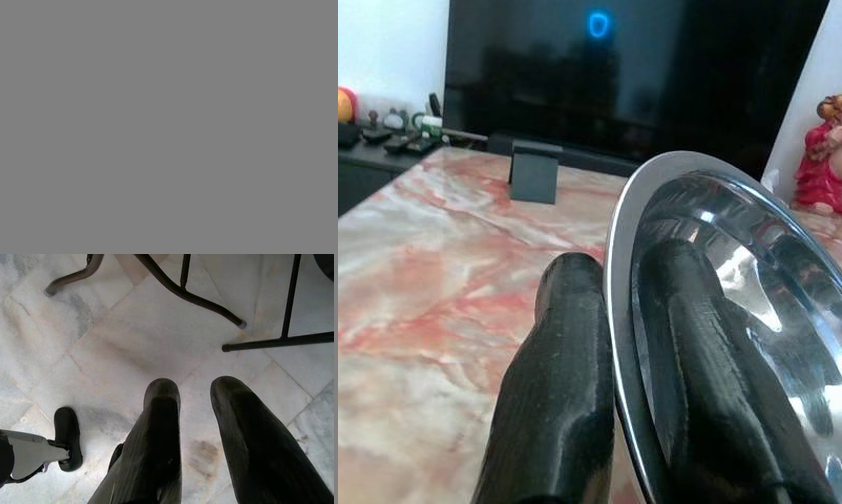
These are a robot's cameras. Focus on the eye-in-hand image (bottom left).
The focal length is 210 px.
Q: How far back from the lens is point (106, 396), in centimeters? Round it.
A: 66 centimeters
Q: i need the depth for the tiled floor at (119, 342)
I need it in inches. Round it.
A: 26 inches
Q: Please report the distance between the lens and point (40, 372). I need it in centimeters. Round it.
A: 67 centimeters
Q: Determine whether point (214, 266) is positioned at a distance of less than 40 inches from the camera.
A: yes
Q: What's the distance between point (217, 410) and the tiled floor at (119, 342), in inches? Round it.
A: 24 inches
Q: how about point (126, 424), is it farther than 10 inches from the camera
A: yes
